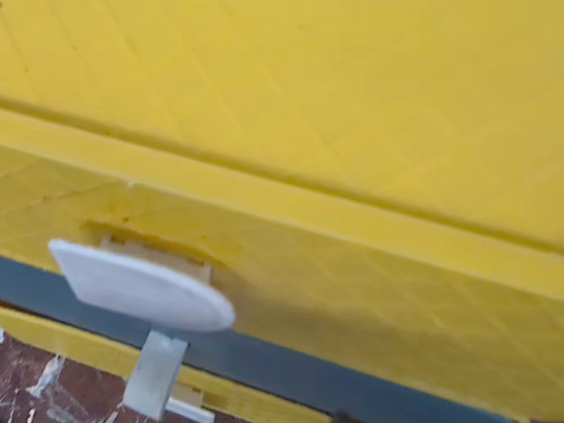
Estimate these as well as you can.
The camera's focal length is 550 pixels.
foreground pick, pixel (85, 351) vs the white handle seen at (142, 287): white handle seen at (142, 287)
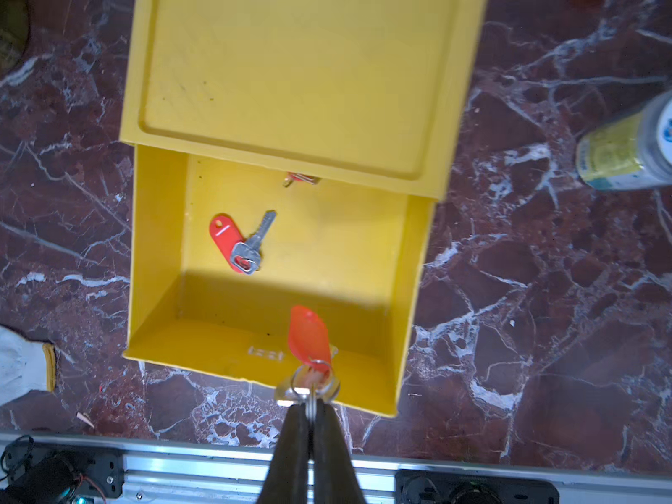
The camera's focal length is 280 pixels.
foreground pick, pixel (238, 439) vs the red tag seen at (226, 234): red tag seen at (226, 234)
